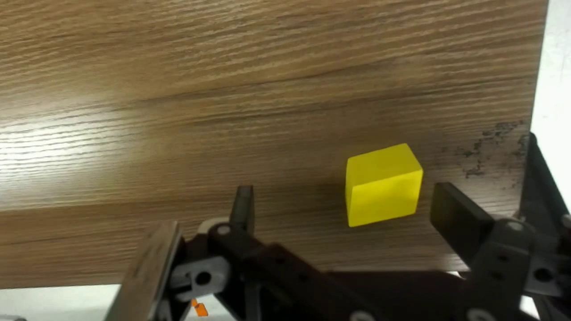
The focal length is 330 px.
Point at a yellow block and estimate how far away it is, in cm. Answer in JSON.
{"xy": [383, 179], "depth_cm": 22.7}
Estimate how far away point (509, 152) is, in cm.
23.4
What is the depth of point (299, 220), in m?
0.282
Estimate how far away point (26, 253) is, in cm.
33.3
